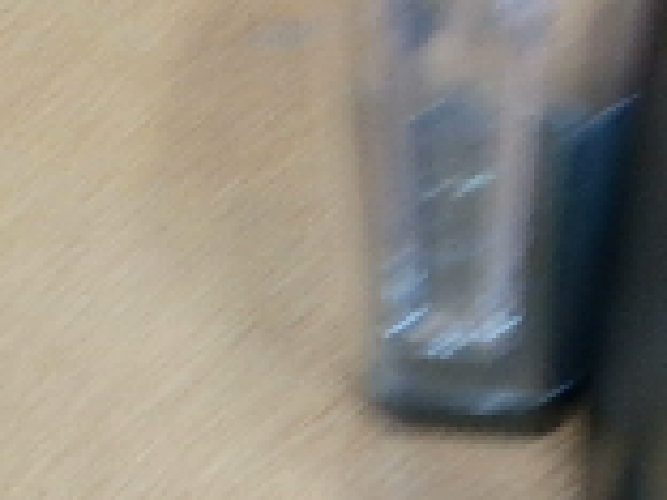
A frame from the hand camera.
Depth estimate for point (660, 207), please. Use cm. Format: JSON
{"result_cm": 24.7}
Need to know the nearer one: point (305, 164) or point (352, 493). Format: JSON
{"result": "point (352, 493)"}
Estimate the distance from the camera to point (138, 446). Use cm. Format: JSON
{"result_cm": 45.8}
How far off is point (451, 126) from whoever took this picture? Use cm. Format: JSON
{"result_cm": 23.0}
